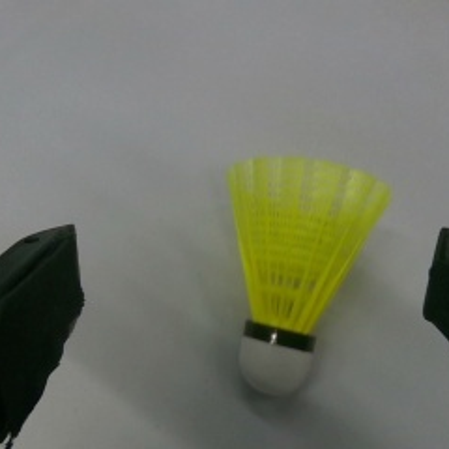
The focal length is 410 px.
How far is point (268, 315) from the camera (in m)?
0.14
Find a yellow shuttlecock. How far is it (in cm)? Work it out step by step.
Location: (309, 202)
Edges: (309, 159), (309, 369)
Span in the image = 369 - 159 = 210 px
Physical span ~ 7.5 cm
Depth = focal length * physical span / span in the image = 410 * 7.5 / 210 = 14.6 cm
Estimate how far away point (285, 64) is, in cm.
24.2
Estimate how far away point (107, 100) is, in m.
0.23
